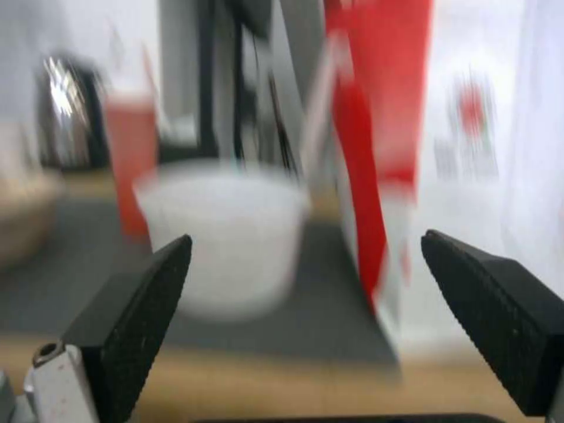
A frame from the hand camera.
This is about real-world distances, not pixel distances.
- direct distance pixel (206, 85)–pixel (472, 321): 97 cm
- pixel (199, 384) distance to camera: 27 cm
- Euclidean distance pixel (402, 51) to pixel (476, 220): 15 cm
